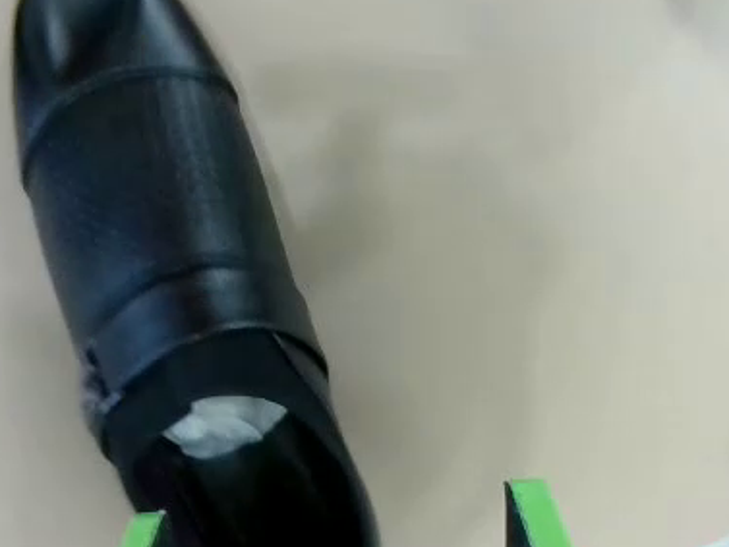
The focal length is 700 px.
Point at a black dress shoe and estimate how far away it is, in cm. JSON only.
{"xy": [207, 404], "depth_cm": 19.0}
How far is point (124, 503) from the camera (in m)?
0.296
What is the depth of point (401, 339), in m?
0.290
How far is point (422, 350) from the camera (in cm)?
29.2
